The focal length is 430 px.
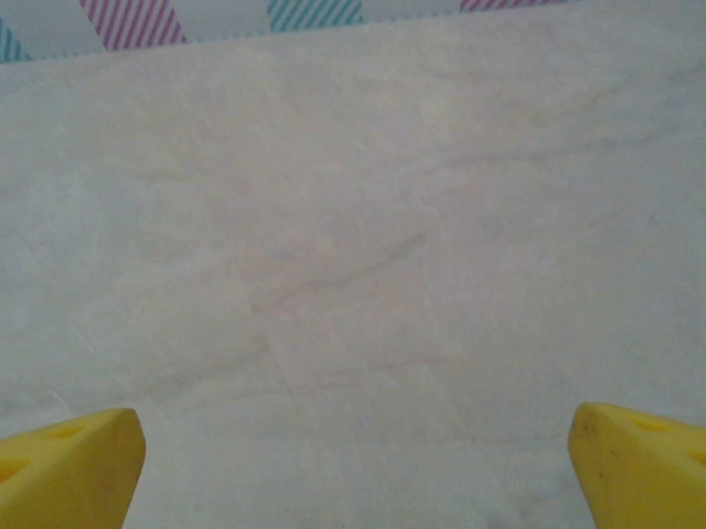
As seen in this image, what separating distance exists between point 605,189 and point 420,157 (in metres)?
0.103

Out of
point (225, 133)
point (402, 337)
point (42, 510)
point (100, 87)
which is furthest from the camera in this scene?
point (100, 87)

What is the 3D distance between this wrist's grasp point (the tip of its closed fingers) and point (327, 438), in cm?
8.7

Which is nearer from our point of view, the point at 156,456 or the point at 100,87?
the point at 156,456

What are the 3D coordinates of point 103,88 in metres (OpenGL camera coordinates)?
(-0.209, 0.152, -0.367)

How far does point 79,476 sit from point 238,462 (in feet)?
0.346

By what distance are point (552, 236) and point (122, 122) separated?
31.4cm

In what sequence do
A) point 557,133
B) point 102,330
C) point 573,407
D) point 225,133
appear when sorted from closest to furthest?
point 573,407
point 102,330
point 557,133
point 225,133

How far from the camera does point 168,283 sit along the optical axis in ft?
0.757

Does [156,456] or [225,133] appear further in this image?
[225,133]

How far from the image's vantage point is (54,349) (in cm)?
21.5

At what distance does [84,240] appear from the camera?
10.17 inches

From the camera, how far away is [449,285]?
0.680ft

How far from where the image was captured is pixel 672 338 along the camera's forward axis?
178 mm

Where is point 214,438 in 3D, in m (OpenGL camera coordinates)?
(-0.055, -0.071, -0.178)

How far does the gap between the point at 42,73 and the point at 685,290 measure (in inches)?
20.48

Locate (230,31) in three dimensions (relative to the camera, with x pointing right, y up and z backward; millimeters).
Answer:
(-112, 224, -409)

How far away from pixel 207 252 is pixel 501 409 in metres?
0.168

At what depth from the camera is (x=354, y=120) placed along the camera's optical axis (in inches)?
11.59

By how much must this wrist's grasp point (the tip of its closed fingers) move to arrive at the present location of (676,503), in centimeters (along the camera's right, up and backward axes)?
(4.8, 0.0, 2.9)

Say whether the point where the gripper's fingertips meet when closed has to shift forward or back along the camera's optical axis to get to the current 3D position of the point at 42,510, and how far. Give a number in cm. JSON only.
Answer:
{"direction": "back", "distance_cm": 2.7}

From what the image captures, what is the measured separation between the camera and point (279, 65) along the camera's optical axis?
0.353m

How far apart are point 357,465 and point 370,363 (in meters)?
0.042

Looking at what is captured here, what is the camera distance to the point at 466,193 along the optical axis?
24.2 cm

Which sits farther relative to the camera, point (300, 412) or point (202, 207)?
point (202, 207)

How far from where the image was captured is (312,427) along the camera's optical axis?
0.176 m

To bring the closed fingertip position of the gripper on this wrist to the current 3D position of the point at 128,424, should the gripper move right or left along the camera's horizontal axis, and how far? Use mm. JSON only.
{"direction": "left", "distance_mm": 47}
